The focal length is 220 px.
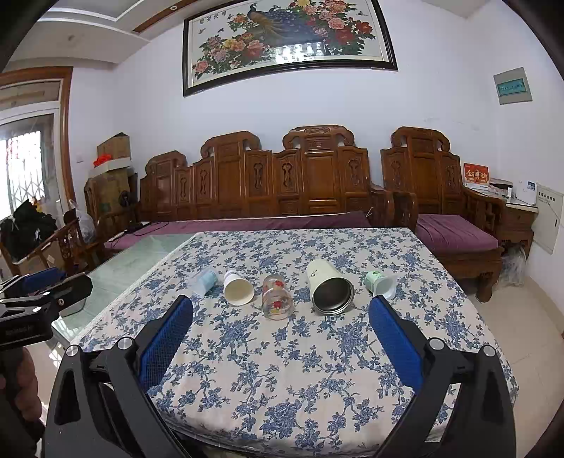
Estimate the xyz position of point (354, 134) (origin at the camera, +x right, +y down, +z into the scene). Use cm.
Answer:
(54.4, -76.5, 140.7)

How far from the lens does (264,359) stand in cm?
34.0

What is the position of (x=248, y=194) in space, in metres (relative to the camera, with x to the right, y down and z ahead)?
(-0.249, -0.331, 1.638)

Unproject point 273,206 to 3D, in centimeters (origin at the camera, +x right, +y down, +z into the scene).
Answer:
(-5.7, -23.2, 159.6)

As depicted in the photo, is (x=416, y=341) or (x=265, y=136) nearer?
(x=416, y=341)

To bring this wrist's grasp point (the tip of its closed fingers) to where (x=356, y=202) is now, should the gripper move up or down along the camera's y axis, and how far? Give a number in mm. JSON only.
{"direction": "up", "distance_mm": 285}

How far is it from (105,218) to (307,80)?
2.07 metres

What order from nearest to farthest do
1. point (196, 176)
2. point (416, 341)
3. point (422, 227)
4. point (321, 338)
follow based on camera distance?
1. point (416, 341)
2. point (321, 338)
3. point (422, 227)
4. point (196, 176)

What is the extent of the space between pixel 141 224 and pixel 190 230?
0.73 m

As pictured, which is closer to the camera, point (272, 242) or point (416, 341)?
point (416, 341)

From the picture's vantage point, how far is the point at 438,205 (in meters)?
1.30

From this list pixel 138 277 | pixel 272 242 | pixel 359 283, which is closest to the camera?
pixel 359 283

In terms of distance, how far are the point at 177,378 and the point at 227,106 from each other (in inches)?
71.98

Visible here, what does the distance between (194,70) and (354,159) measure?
5.317 ft

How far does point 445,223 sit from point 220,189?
1.67m

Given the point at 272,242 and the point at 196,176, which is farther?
the point at 196,176

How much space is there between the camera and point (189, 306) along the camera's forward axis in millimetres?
106

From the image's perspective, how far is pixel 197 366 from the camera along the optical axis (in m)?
0.32

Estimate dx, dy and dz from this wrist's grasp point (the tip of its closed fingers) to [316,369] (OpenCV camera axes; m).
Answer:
(0.058, 0.182, 0.180)

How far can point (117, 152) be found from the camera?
167.1cm

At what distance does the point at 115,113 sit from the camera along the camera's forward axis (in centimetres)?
172.7

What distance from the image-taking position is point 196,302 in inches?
20.12

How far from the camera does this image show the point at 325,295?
43.0 centimetres

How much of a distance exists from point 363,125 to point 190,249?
1418mm

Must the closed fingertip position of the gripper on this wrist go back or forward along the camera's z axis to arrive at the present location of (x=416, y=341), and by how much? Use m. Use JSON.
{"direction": "back", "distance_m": 0.061}

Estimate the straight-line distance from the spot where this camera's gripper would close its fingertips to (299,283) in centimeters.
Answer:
44.5

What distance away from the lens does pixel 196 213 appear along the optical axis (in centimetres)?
176.2
